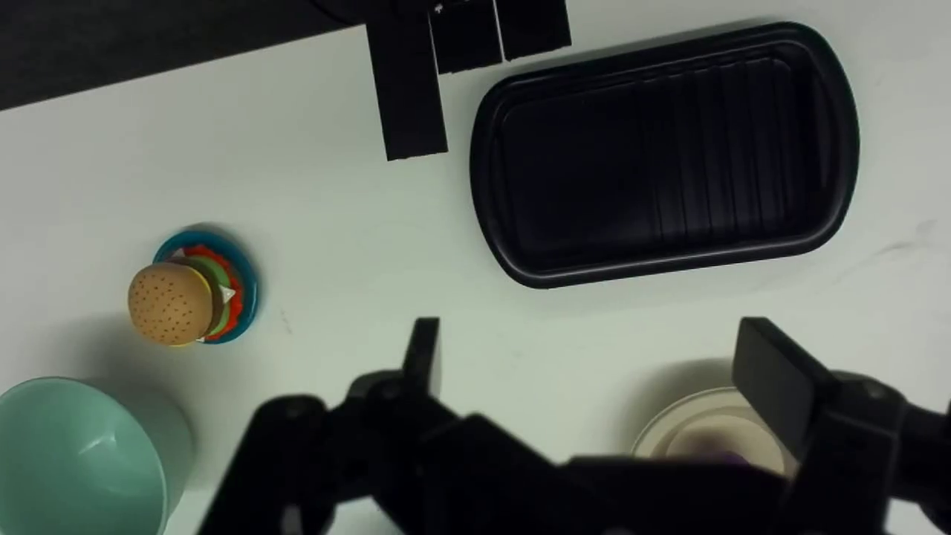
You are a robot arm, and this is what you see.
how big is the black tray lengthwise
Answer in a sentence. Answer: In the real world, the longest dimension of the black tray is about 0.262 m.
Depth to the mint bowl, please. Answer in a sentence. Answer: In this image, the depth of the mint bowl is roughly 0.471 m.
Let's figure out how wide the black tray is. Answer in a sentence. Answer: The estimated width of the black tray is 0.157 m.
